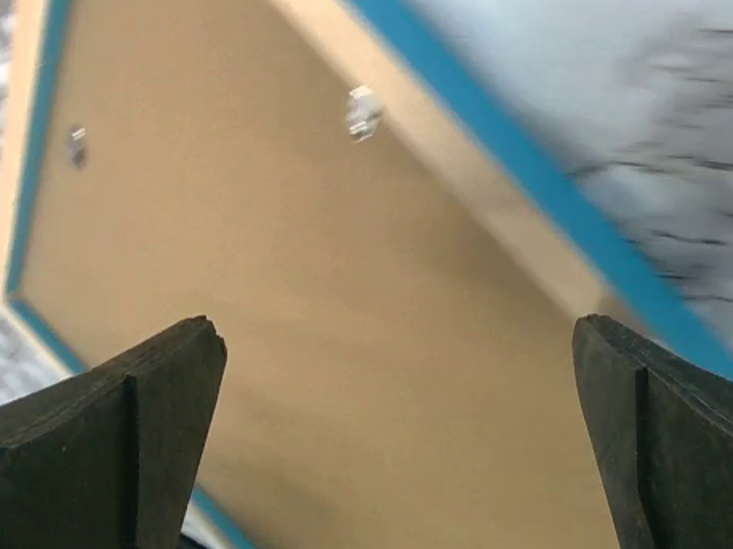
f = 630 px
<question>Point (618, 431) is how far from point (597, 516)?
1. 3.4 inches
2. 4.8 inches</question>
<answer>2</answer>
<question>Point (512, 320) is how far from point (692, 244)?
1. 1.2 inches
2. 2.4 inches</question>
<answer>2</answer>
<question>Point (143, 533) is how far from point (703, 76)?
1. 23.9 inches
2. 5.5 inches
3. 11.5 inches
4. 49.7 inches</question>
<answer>2</answer>
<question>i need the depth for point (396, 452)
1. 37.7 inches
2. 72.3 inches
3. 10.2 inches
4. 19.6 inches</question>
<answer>3</answer>
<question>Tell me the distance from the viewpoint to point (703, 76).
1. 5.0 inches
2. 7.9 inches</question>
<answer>1</answer>
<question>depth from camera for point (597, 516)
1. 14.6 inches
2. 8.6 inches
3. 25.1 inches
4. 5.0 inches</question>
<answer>2</answer>
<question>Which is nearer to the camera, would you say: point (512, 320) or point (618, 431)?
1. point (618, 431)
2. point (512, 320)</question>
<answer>1</answer>
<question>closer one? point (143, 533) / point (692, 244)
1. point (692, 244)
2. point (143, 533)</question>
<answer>2</answer>
